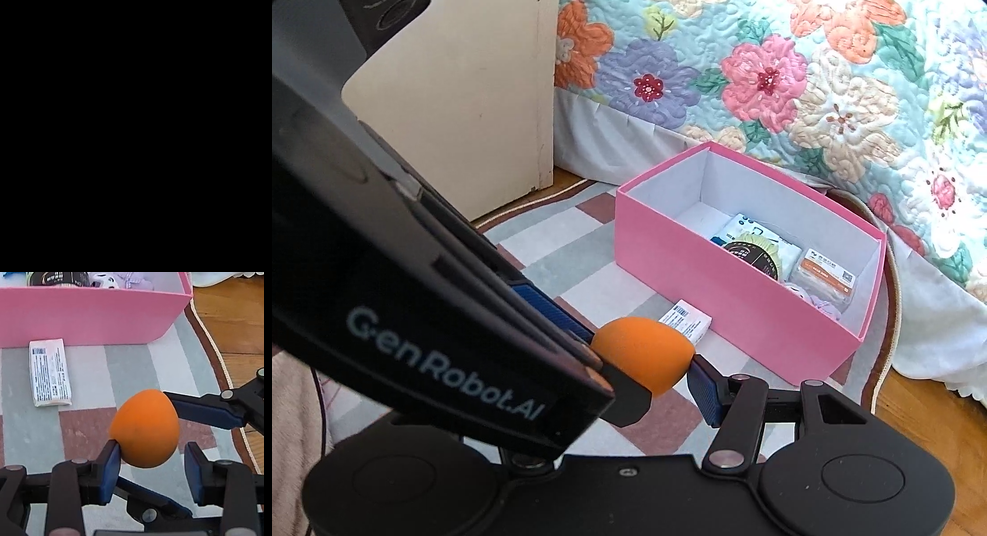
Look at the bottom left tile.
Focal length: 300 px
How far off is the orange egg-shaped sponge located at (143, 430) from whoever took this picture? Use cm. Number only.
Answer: 15
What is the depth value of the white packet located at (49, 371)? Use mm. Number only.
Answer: 322
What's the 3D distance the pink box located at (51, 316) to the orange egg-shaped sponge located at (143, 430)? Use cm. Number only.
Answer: 20
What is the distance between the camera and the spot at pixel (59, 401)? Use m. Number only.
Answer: 0.31
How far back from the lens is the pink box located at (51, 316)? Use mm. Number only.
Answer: 302
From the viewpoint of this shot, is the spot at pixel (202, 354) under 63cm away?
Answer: yes
